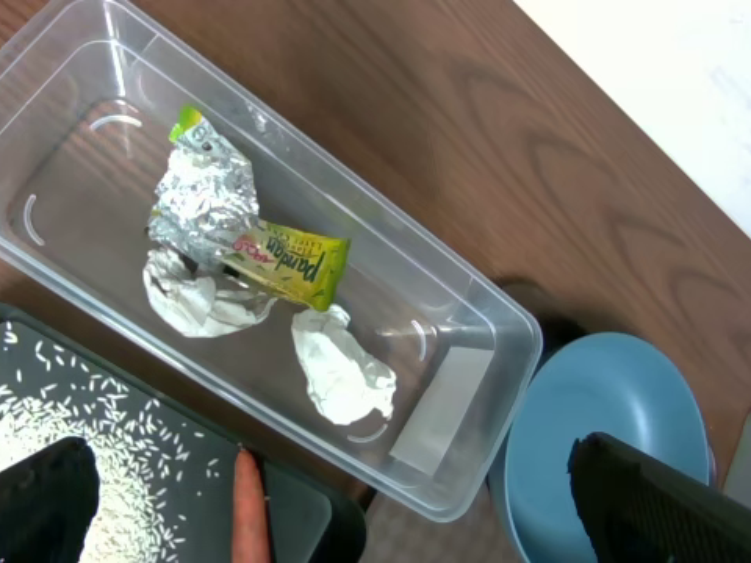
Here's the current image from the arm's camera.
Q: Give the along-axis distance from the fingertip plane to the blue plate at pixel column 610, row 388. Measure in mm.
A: Roughly 280 millimetres
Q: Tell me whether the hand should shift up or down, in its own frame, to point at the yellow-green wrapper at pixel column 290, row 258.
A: Down
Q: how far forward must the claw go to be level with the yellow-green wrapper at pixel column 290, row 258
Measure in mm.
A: Roughly 225 millimetres
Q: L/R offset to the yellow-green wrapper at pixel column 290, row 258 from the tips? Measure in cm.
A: 2.5 centimetres to the left
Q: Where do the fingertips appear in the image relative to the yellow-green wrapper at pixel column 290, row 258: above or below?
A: Below
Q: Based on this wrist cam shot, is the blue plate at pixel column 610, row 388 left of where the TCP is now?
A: No
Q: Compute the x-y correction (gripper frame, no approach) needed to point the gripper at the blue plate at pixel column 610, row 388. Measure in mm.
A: 242 millimetres to the right; 201 millimetres down
